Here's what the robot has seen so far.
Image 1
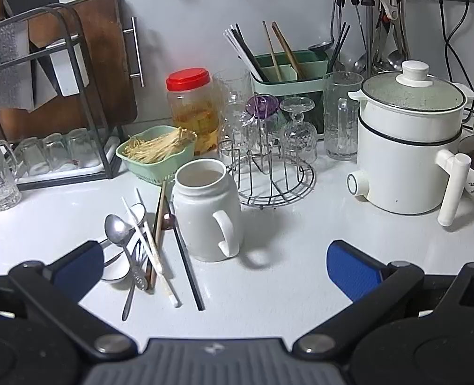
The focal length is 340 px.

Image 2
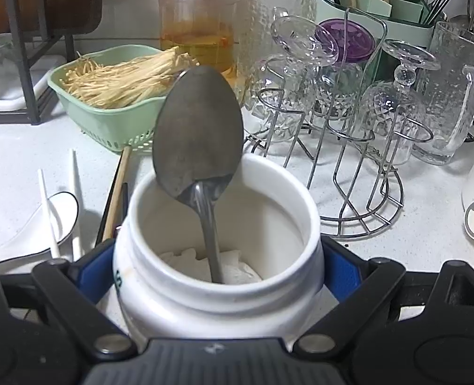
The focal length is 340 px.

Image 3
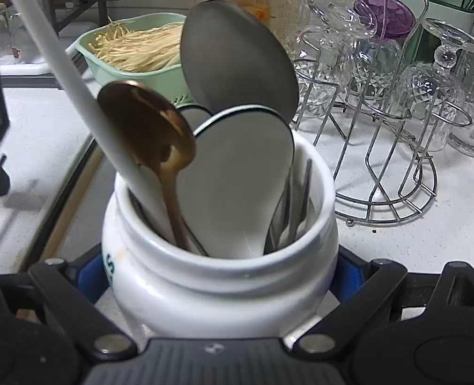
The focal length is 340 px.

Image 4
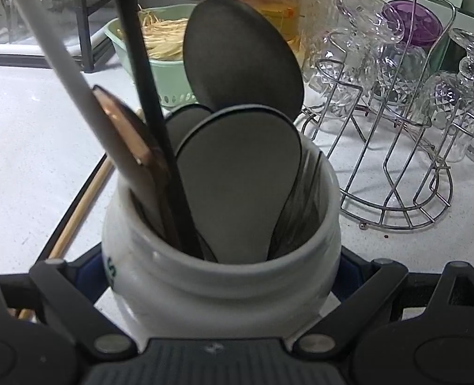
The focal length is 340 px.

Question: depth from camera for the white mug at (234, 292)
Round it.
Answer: 8 cm

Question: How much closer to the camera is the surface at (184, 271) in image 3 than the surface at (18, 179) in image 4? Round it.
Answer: 17 cm

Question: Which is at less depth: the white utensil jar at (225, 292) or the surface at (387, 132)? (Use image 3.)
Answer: the white utensil jar at (225, 292)

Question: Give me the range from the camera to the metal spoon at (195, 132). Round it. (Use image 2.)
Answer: 11 cm

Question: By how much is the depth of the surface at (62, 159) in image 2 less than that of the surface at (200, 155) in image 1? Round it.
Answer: 41 cm

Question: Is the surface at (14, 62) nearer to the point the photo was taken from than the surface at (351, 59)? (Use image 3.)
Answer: no

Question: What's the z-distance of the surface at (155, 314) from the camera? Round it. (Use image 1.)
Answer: 41 cm

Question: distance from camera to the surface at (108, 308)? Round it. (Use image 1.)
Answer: 42 cm

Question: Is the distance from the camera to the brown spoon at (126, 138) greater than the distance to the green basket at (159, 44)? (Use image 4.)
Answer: no

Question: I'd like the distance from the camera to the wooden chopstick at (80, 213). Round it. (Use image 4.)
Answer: 23 cm

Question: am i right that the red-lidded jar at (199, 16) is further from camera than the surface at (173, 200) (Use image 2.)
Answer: yes

